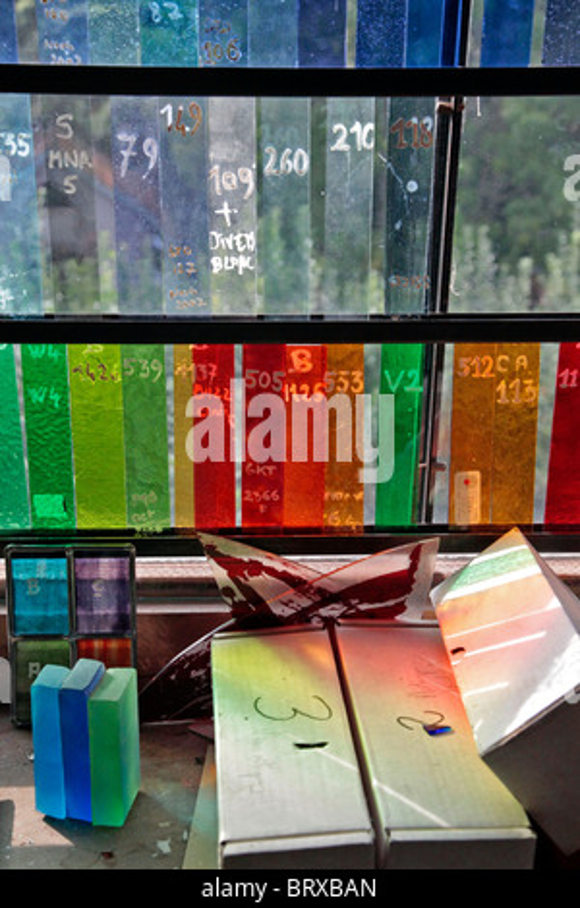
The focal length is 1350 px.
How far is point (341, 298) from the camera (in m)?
1.452
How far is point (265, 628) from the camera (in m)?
1.375
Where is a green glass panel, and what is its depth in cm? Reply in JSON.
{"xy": [145, 435], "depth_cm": 148.4}
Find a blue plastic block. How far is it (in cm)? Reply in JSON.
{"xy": [78, 735], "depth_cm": 124.0}
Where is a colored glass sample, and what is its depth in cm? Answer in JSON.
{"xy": [136, 203], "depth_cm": 142.3}
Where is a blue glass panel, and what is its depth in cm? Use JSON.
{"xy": [184, 205], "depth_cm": 142.4}
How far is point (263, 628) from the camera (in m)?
1.377
